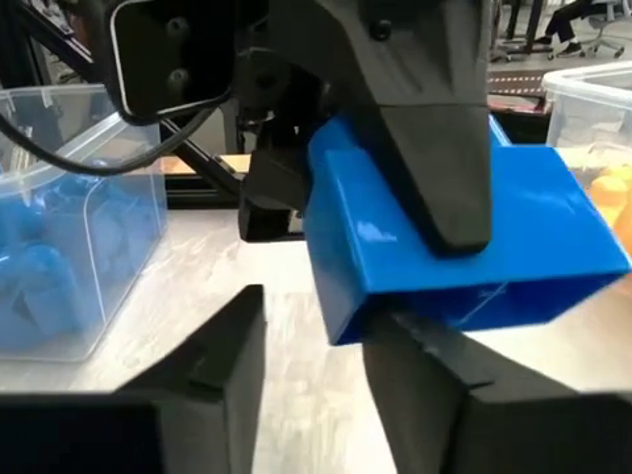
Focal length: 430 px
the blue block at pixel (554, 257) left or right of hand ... Right.
